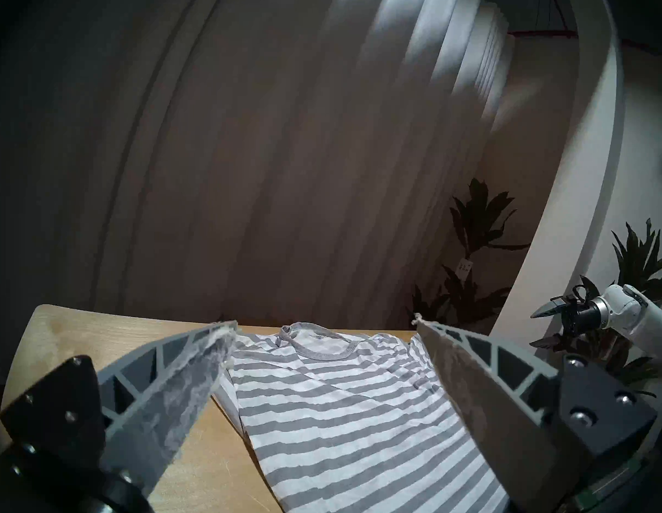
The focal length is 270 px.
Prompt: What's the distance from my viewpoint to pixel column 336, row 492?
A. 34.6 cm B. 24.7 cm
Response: B

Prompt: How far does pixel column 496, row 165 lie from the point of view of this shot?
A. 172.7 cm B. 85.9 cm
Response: A

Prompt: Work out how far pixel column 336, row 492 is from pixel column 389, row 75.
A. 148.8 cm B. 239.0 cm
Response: A

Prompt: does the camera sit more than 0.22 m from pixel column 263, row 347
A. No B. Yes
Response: B

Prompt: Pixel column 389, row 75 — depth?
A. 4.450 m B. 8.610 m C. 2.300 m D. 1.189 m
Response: D

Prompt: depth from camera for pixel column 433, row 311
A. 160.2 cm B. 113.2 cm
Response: A

